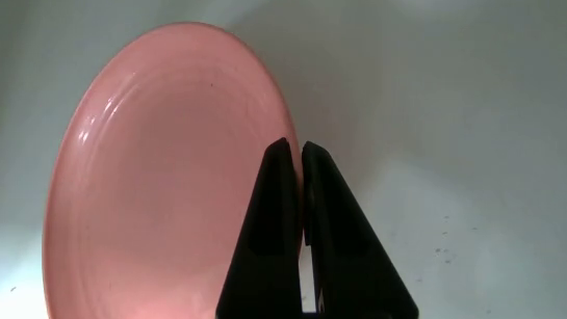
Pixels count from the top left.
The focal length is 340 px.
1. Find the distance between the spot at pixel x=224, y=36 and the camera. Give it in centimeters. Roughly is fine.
That's 14 cm.
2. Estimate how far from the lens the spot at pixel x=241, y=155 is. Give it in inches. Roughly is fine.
6 in.
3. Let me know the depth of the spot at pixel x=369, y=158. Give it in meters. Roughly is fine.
0.15 m from the camera.
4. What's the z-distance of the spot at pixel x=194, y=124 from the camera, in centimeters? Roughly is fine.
Depth: 16 cm.
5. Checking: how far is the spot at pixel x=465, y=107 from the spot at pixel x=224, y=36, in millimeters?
Somewhere around 103 mm.
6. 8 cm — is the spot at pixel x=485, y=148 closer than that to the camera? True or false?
false
